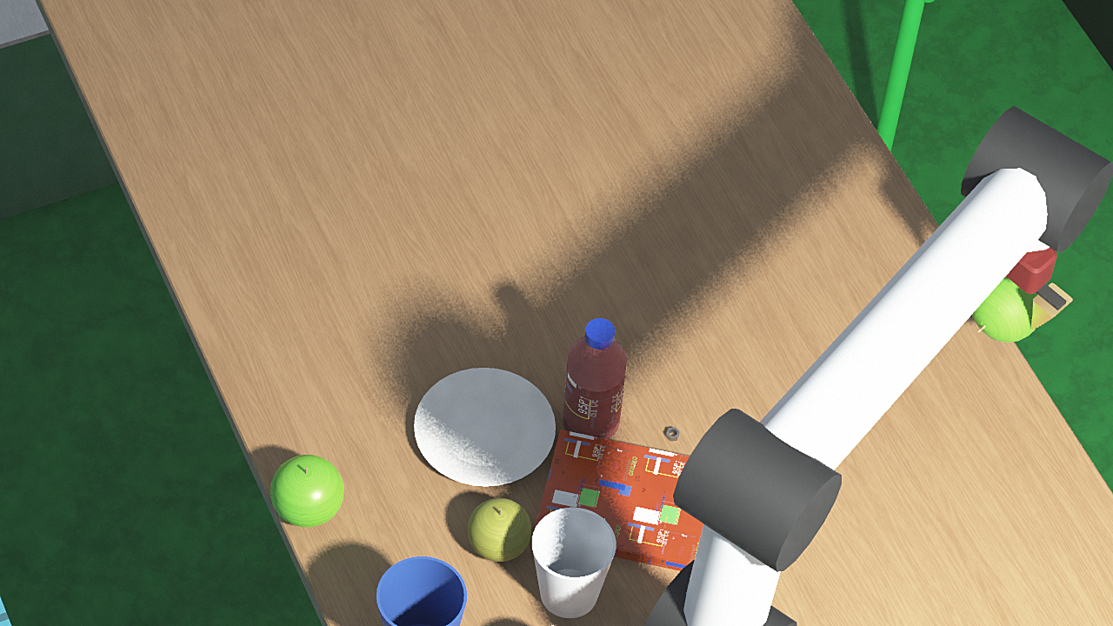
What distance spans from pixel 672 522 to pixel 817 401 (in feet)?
1.44

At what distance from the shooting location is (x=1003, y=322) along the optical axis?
3.01 metres

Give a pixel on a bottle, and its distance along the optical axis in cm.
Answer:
(595, 382), 296.7 cm

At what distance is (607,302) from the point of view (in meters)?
3.17

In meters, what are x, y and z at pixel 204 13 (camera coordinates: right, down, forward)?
(-0.411, -0.350, 3.382)

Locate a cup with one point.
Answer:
[572,560]

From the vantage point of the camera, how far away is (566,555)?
294.9cm

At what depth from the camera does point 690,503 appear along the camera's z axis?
8.387ft

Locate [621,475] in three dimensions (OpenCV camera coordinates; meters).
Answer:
(0.068, 0.169, 3.021)

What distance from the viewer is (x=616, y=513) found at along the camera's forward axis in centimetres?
299.4

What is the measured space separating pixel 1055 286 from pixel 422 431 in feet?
2.21

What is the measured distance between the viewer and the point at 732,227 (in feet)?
10.62

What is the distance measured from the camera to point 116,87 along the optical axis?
10.863ft

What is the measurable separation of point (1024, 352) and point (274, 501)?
5.353ft

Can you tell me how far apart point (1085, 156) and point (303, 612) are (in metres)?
1.54

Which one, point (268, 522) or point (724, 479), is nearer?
point (724, 479)

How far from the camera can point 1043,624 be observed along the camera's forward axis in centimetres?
295.9

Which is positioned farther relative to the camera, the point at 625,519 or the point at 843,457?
the point at 625,519

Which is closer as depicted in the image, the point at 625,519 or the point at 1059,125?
the point at 625,519
